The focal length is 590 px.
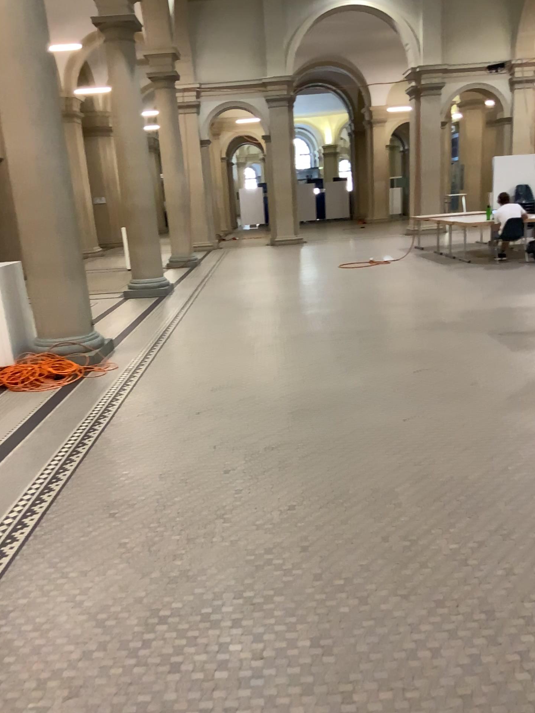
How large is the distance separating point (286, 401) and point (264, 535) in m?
1.77

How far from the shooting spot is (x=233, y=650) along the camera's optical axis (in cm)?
204

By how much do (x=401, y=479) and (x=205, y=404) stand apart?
1.78 metres

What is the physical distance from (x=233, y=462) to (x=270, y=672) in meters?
1.58

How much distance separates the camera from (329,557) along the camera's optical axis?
2498mm

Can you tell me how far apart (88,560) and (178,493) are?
0.64 m

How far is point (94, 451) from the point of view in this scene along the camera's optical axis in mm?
3719

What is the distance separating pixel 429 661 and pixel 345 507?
993mm

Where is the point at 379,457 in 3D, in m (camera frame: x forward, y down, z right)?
(3.40, 0.58, 0.64)

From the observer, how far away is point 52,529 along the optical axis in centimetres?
287

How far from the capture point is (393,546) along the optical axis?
254 cm

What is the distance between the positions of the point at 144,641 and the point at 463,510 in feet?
5.05

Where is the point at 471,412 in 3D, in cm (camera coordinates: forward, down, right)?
(395, 37, 136)

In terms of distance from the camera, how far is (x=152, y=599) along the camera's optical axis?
7.61 feet

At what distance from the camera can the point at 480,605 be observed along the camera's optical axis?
216cm

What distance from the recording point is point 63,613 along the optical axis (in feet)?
7.47

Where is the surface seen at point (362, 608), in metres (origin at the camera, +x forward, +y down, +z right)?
(2.19, 0.93, 0.35)

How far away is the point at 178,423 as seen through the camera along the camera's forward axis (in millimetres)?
4095
